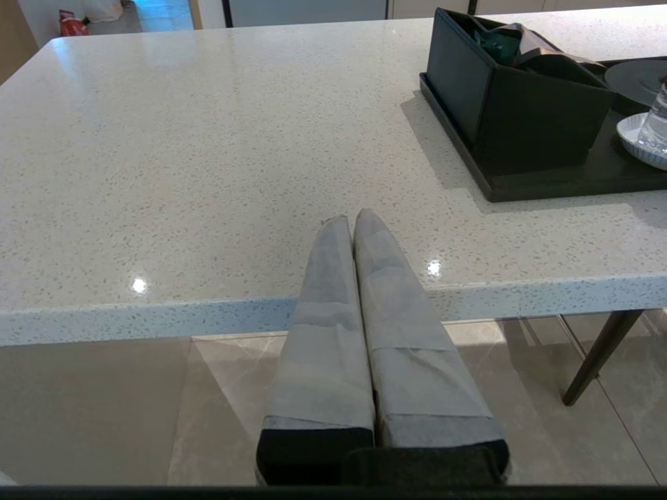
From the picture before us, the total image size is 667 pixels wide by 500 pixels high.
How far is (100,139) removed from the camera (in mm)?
462

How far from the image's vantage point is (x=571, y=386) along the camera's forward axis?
1.139m

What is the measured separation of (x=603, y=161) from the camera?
0.425 metres

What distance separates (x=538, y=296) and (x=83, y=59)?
0.648 metres

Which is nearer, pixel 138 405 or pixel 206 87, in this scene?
pixel 206 87

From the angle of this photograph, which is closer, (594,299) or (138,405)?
(594,299)

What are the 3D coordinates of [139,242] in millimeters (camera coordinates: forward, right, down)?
(349, -155, -6)

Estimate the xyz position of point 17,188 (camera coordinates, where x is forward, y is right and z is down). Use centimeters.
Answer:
(40.2, -29.6, -5.8)

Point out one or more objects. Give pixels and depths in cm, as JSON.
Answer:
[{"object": "tray", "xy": [558, 187], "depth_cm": 37.9}]

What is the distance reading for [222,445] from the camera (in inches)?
43.00

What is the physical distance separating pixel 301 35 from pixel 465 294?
0.508 metres

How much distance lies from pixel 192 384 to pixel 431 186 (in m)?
1.025

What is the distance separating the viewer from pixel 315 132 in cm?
46.9

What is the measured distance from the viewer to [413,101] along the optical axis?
517 mm

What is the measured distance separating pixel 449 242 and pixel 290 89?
301mm

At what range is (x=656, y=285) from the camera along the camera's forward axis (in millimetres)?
317

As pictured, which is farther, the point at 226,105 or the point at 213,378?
the point at 213,378

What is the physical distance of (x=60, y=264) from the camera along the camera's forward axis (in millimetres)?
330
